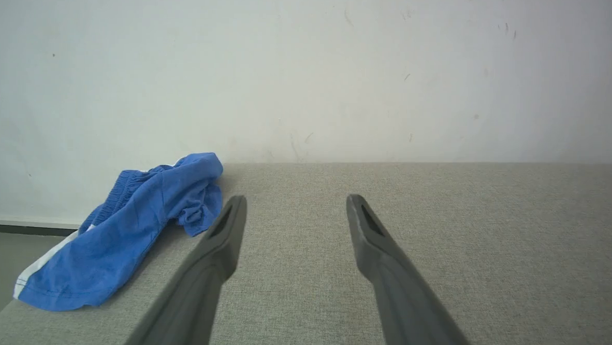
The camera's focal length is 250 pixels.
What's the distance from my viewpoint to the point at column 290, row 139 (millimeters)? 600
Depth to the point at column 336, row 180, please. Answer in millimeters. 395
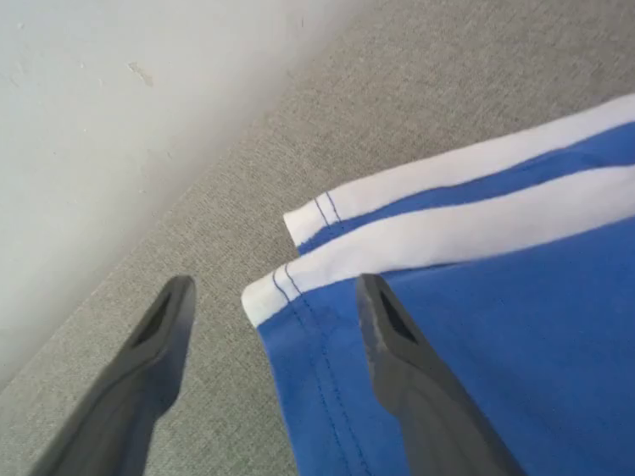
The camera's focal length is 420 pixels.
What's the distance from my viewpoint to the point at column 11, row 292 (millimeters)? 289
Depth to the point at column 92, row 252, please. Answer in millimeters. 317
